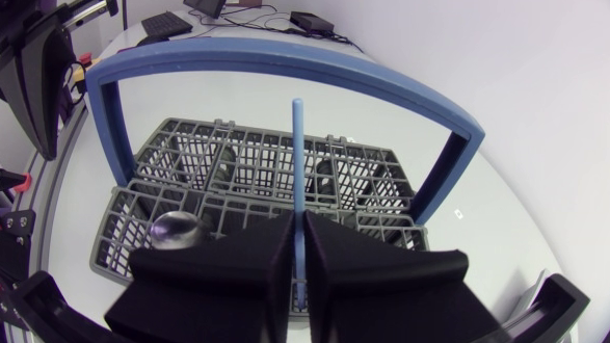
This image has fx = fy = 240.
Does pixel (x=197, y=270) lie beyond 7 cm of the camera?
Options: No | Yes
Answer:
No
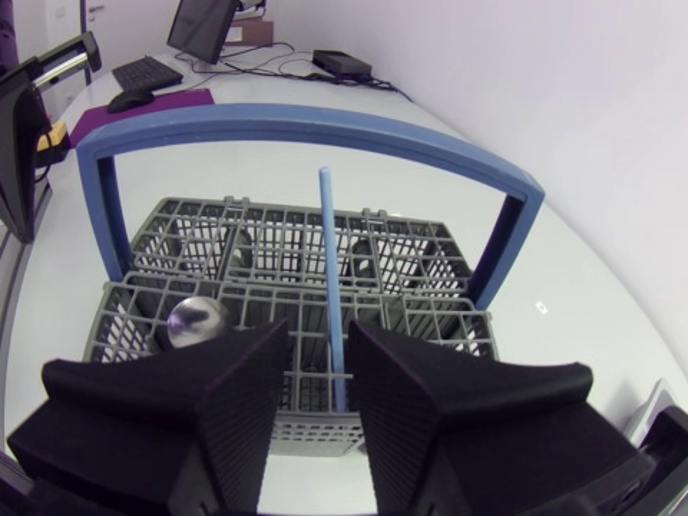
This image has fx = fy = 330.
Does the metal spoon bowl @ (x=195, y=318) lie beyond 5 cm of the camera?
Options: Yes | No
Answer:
Yes
